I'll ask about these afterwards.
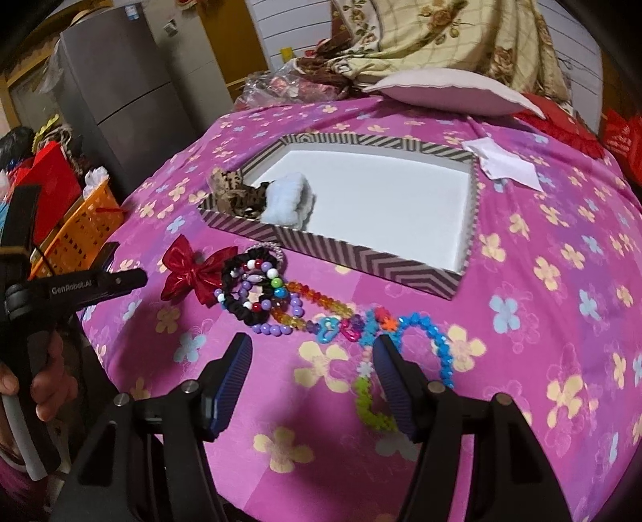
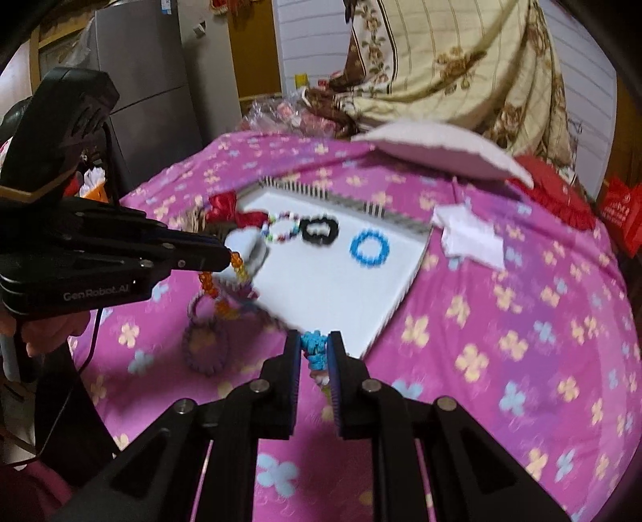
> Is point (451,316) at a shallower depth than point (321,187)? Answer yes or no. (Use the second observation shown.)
yes
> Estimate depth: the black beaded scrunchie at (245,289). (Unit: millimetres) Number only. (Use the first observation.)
227
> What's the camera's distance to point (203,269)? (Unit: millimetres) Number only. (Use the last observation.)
147
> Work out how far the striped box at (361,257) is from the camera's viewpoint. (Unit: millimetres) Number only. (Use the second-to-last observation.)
204
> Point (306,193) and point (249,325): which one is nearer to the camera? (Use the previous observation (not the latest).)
point (249,325)
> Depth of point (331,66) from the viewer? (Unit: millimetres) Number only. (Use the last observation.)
871
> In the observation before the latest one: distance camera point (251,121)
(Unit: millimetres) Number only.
652
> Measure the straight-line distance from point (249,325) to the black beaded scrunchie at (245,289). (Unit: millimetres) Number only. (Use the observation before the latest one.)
37
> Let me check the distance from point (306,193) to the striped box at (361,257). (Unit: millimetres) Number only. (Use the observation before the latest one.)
125
